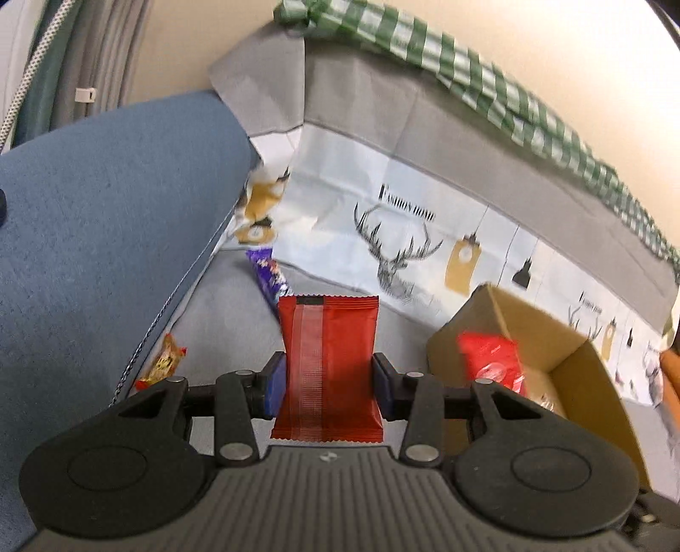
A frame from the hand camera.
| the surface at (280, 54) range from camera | 412 mm. |
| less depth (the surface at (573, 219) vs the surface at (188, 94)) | The surface at (188, 94). |
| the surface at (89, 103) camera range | 479 mm. |
